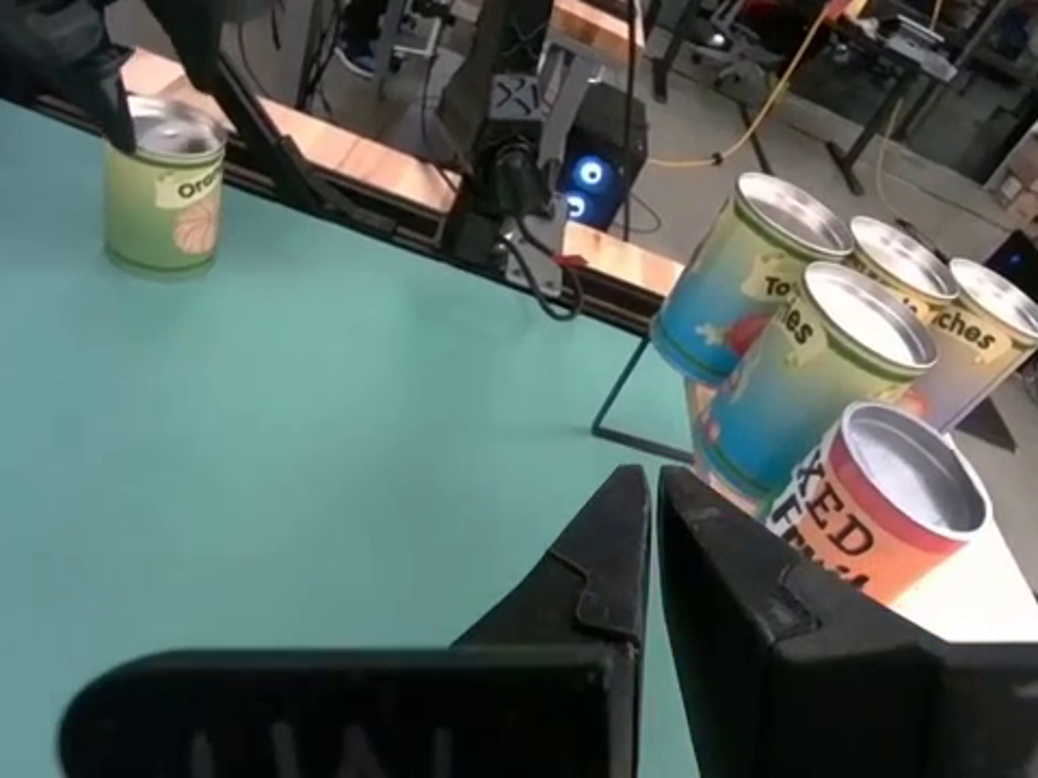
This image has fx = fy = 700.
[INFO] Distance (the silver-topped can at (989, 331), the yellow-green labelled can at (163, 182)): 49.1 cm
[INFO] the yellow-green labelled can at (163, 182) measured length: 11.1 cm
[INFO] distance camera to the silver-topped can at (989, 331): 37.3 cm
